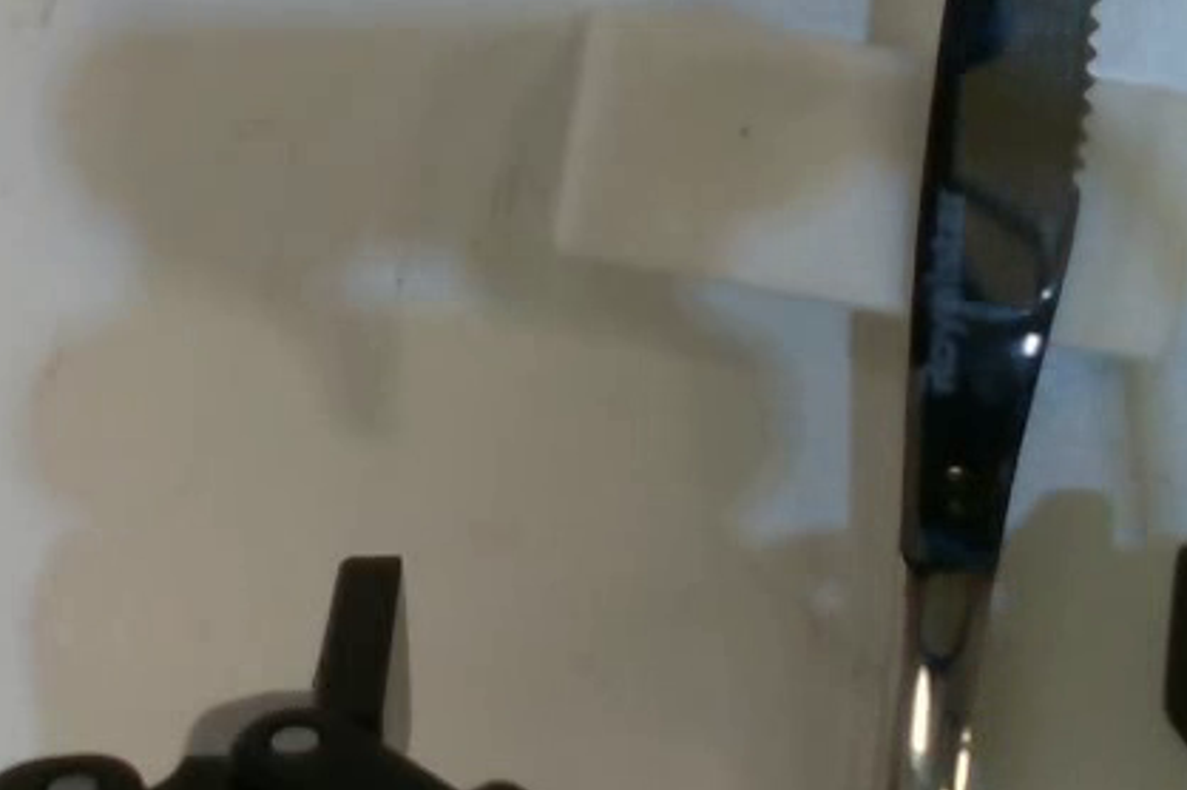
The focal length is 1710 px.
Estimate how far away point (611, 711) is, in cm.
23.5
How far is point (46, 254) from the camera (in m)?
0.242
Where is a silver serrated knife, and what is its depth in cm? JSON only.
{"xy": [1009, 188], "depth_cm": 20.5}
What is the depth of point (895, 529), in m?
0.226
